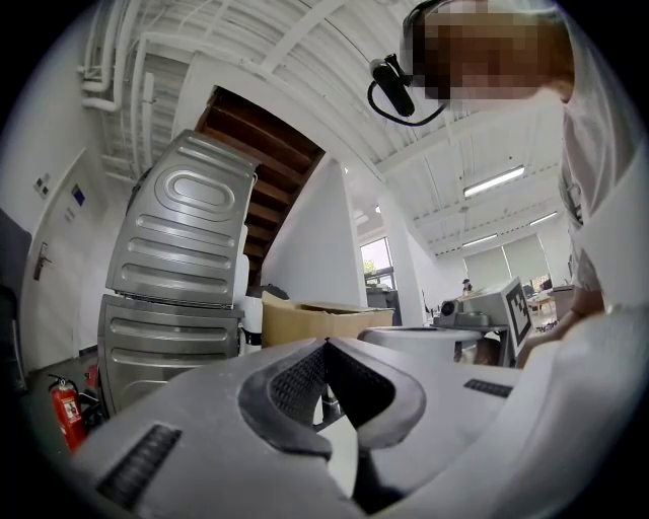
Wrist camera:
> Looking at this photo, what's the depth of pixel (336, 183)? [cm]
150.0 centimetres or so.
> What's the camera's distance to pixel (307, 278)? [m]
It's 1.519 metres away.
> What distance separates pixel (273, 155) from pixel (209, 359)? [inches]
They're about 71.2 inches apart.
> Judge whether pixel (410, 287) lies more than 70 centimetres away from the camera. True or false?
True.
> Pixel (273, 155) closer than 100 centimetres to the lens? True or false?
False.
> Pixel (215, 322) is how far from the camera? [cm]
It's about 46.4 centimetres away.
